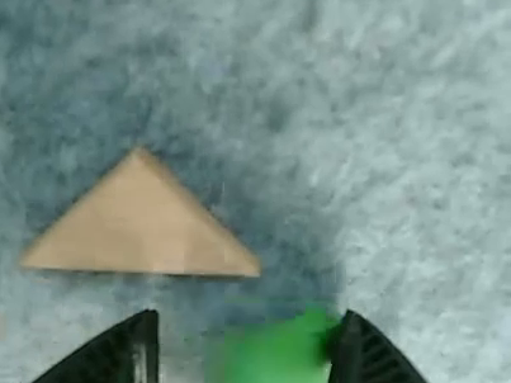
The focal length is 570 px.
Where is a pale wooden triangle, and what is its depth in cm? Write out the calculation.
Pixel: (142, 228)
Endpoints: (140, 272), (145, 151)
Span in the image = √((145 − 140)² + (272 − 151)²) = 121 px
Actual span ≈ 2.4 cm
Distance = focal length × actual span / span in the image = 570 × 2.4 / 121 = 11.3 cm
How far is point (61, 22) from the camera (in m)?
0.102
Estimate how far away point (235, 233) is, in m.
0.118
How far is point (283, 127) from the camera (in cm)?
10.9
